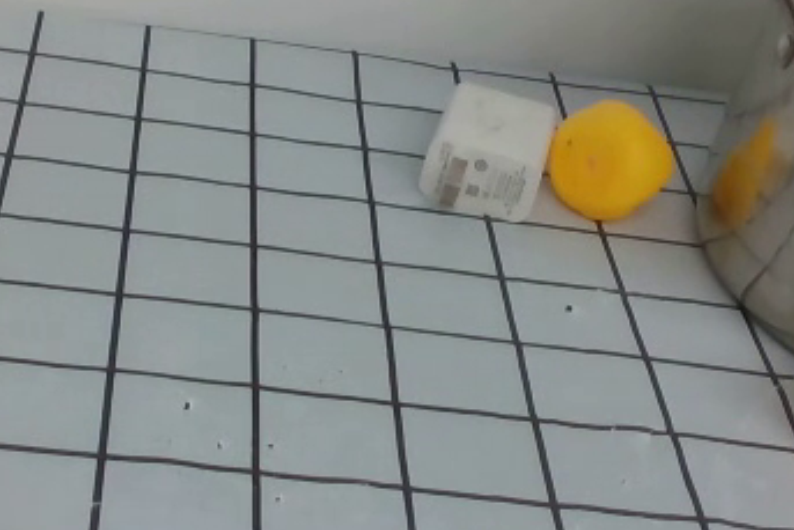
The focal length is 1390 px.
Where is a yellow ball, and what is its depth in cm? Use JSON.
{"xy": [609, 160], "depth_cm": 60.3}
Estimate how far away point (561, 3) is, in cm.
71.9
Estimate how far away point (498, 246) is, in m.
0.595
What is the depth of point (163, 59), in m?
0.680
